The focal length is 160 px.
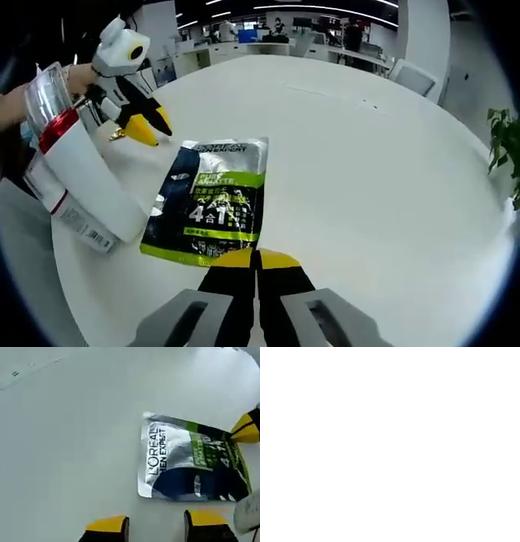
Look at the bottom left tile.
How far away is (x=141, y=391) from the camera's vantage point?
253 millimetres

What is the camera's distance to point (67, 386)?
230 millimetres

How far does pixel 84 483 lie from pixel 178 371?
1.045 ft

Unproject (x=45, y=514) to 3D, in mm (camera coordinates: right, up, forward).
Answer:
(-76, -61, 121)

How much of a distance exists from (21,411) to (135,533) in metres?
0.20

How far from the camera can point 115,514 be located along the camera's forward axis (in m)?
0.13

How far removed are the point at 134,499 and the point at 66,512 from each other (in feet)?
0.21

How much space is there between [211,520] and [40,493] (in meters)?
0.14

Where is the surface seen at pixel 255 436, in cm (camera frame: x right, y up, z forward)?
(18.9, 1.1, 19.3)

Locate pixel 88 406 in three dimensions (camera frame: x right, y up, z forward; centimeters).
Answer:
(-5.6, 5.0, 21.0)

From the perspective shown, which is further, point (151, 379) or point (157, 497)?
point (151, 379)

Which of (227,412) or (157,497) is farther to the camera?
(227,412)

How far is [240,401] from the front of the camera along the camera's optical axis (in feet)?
1.06

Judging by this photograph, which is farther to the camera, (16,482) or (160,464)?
(160,464)

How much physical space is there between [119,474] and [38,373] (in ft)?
0.78

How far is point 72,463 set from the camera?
0.16m

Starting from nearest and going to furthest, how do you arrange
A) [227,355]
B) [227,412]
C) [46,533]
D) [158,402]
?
[46,533] < [158,402] < [227,412] < [227,355]

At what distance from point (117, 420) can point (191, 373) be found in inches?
10.35

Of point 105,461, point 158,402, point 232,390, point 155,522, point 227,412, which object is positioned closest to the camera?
point 155,522

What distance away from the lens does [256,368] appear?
2.422 ft

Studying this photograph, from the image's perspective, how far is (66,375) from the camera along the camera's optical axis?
248 millimetres

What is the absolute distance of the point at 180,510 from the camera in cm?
14.5

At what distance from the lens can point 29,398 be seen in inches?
7.90
